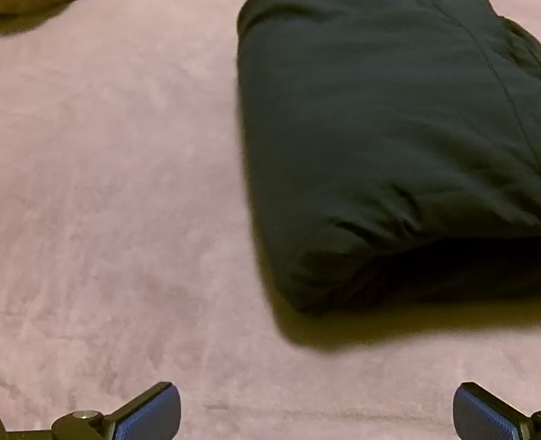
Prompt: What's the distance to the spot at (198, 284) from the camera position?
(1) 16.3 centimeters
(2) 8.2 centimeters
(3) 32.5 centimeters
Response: 3

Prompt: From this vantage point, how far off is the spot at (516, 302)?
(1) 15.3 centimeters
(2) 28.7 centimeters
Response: 2

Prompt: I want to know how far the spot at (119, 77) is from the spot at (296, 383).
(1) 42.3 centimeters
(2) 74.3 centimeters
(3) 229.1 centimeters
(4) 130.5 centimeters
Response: 1

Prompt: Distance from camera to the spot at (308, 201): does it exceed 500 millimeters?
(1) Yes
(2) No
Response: 2

